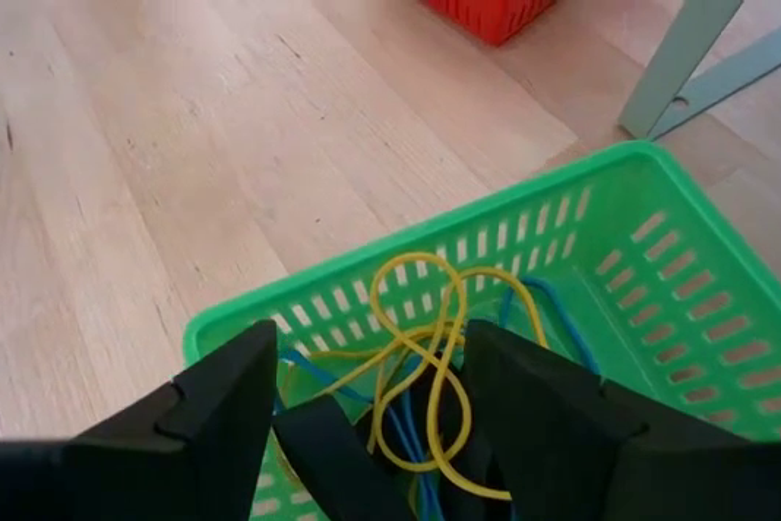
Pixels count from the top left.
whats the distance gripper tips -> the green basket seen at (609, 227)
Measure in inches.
About 3.9 inches

